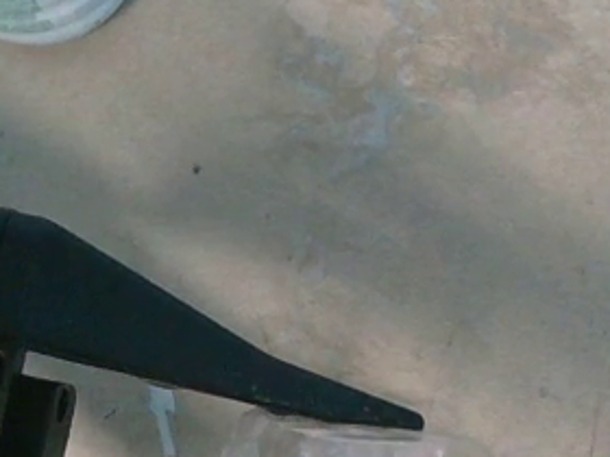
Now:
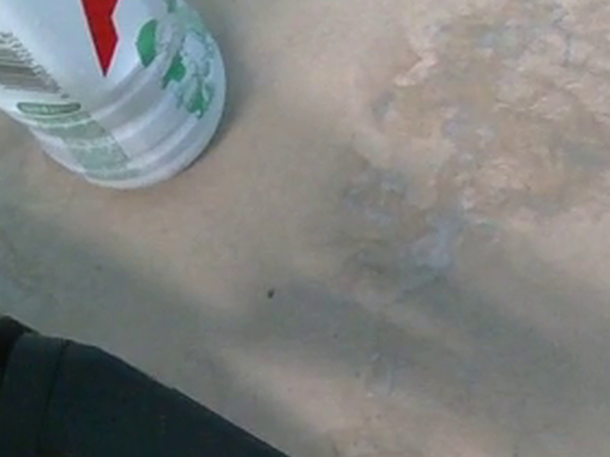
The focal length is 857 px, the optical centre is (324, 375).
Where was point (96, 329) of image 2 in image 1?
[1, 202]
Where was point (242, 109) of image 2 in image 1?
out of view
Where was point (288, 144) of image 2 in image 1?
[215, 5]
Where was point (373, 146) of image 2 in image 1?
[308, 13]
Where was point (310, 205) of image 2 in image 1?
[239, 74]
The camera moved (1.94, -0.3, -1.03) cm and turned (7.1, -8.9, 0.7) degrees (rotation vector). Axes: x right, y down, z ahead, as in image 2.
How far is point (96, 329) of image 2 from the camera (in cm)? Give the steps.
Match in image 1: (1, 202)
Lens distortion: small
With the camera's turn undone = (1, 202) rotated by (-7.1, 8.9, -0.7) degrees = (148, 319)
Disparity in x = 148 - 96 = 52 px
Pixels from centre = 148 - 324 = -176 px
Depth = (focal length × move right - pixels from centre × move ahead) / disparity = (857 × 1.94 - (-176) × (-1.03)) / 52 = (1662.58 - 181.28) / 52 = 1481.3 / 52 = 28.5 cm
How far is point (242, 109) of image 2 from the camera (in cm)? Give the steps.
Match in image 1: out of view, so can't triangulate
Depth by eye ≈ 29.3 cm
